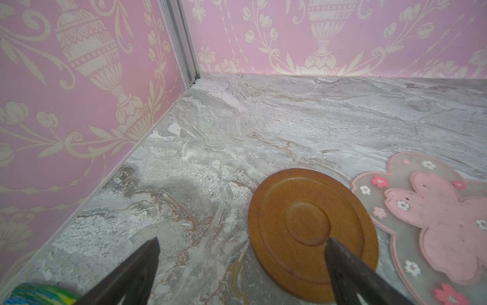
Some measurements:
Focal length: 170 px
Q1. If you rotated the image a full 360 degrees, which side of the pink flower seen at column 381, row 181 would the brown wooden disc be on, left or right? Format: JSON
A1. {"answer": "left"}

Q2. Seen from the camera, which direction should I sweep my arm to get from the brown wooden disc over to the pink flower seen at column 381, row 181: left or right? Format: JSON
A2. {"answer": "right"}

